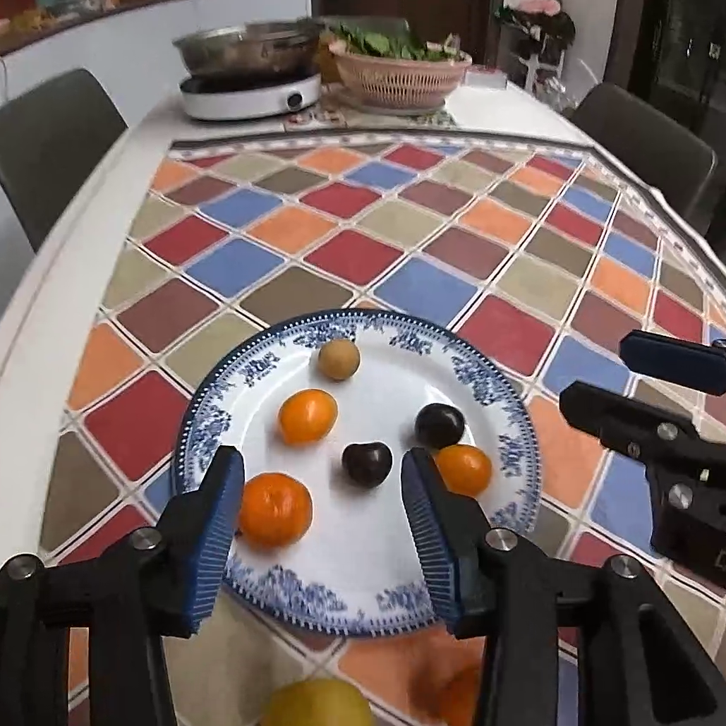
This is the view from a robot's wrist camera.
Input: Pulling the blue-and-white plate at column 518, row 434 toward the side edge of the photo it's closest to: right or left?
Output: Right
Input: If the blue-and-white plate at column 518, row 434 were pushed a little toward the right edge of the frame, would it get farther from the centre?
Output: Yes
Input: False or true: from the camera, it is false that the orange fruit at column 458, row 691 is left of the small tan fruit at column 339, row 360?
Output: True
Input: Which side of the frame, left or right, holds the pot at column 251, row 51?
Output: Left
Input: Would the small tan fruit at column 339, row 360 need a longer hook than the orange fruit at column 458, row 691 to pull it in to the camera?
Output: Yes
